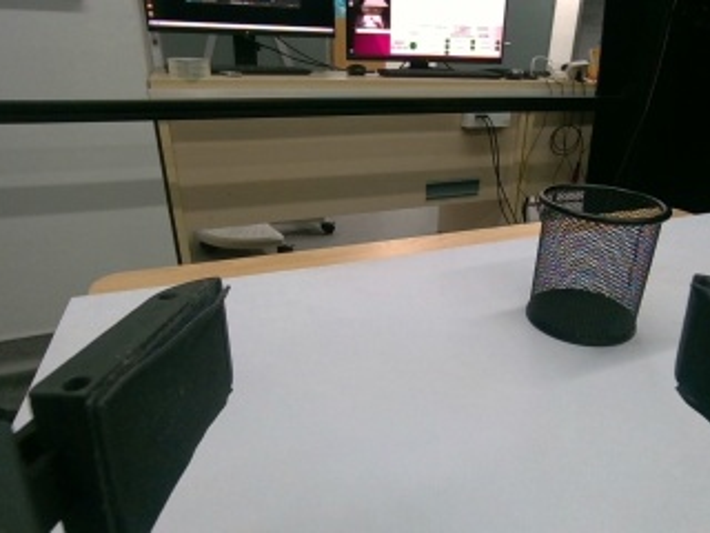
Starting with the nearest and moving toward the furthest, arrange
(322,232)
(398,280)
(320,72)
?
(398,280), (320,72), (322,232)

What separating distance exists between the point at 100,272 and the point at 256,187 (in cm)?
48.6

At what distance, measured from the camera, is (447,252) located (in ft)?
1.648

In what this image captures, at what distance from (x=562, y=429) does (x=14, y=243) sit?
1453 millimetres

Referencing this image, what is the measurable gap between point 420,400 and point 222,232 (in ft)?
6.219

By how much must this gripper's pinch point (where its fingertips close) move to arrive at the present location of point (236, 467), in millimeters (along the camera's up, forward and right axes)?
(-92, 132, -79)

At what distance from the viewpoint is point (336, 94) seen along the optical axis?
1.399 m

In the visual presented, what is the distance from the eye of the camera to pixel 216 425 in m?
0.272

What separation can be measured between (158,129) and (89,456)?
1.417 meters

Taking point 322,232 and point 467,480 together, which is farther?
point 322,232

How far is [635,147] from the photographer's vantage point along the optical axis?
4.509ft

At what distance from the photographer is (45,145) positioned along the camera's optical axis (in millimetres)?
1253

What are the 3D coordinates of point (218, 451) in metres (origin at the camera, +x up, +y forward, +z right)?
(-0.095, 0.253, -0.069)

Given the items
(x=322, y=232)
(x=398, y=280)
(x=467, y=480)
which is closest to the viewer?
(x=467, y=480)

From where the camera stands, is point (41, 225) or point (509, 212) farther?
point (509, 212)

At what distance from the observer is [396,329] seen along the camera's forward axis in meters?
0.361

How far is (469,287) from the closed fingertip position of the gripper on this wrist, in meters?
0.324

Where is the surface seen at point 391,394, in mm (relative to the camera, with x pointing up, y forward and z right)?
(-78, 292, 23)

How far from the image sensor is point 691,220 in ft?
1.954

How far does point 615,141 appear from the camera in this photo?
4.652ft

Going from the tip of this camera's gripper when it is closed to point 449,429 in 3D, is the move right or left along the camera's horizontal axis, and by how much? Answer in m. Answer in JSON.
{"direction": "right", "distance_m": 0.032}

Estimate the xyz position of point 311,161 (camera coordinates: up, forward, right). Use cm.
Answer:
(32.3, 149.6, -12.9)

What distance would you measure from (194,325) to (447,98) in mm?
1231

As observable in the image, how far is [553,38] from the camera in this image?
4.640 metres

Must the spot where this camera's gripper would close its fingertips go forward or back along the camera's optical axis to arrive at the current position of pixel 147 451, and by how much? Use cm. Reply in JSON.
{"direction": "back", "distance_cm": 4.3}

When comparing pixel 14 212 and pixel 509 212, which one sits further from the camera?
pixel 509 212

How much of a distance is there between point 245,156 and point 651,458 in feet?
4.429
